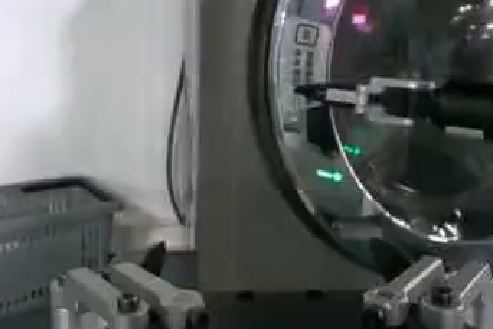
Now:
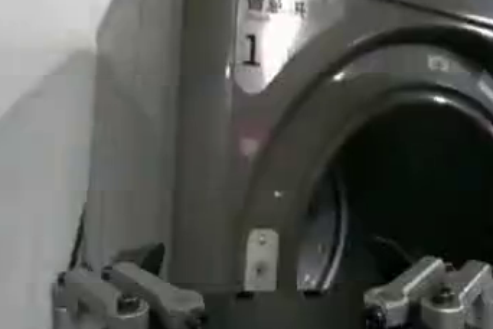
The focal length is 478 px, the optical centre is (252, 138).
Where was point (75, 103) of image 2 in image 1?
out of view
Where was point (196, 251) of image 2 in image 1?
[220, 42]
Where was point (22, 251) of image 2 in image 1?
[139, 83]
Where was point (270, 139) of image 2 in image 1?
out of view
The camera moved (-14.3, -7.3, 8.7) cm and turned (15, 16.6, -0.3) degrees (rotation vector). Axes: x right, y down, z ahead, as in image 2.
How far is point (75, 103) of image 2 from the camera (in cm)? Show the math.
In image 1: out of view, so can't triangulate
Depth: about 108.1 cm
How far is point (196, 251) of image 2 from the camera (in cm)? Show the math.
In image 1: (220, 42)
Lens distortion: small
With the camera's turn undone = (220, 42) rotated by (-15, -16.6, 0.3) degrees = (75, 167)
Shift in x = 75 - 196 = -121 px
Pixels from centre = 75 - 252 = -177 px
Depth = (focal length * move right - pixels from centre * move ahead) / shift = (478 * (-14.3) - (-177) * 8.7) / (-121) = (-6835.4 - (-1539.9)) / (-121) = -5295.5 / (-121) = 43.8 cm
